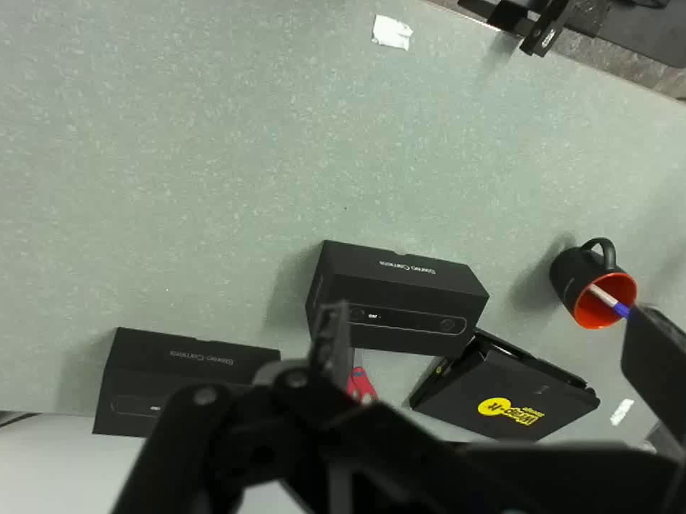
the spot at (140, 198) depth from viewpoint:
591 mm
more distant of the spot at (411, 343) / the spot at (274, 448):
the spot at (411, 343)
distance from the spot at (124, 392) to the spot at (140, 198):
228 mm
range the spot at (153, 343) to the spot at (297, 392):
609 mm
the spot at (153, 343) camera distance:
672 mm
